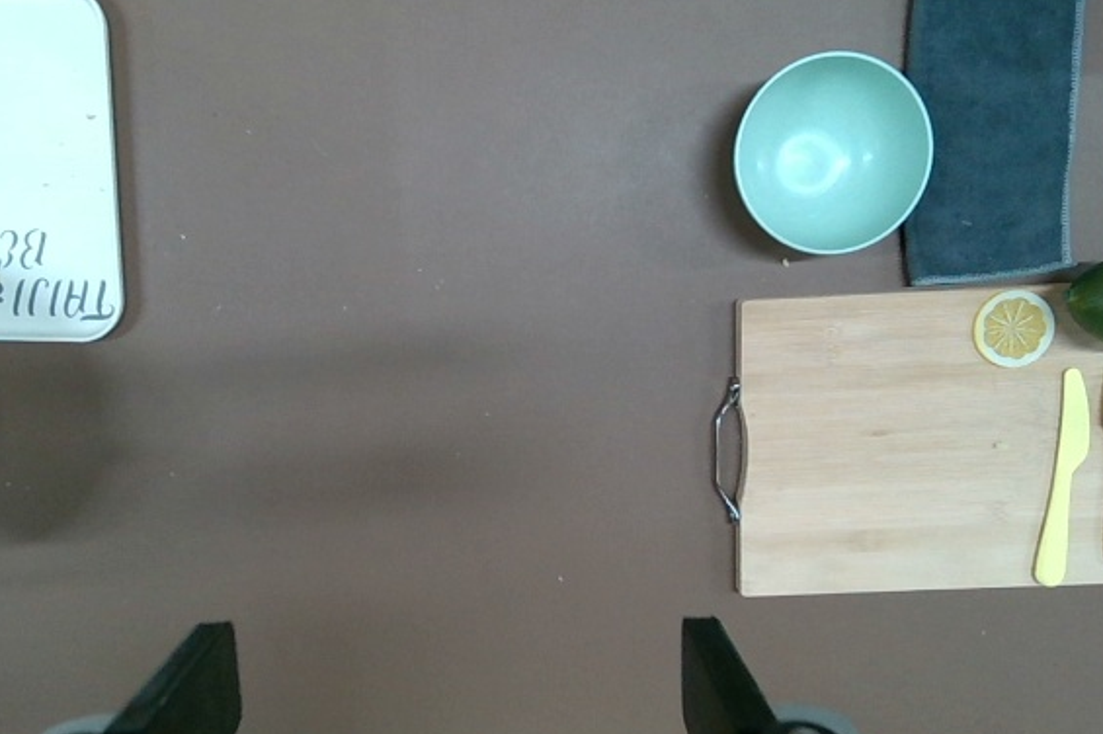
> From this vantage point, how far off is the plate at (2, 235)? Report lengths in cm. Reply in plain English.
About 57.7cm from the camera.
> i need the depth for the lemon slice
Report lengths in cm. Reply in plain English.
Somewhere near 55.8cm.
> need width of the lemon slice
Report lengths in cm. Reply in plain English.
5.7cm
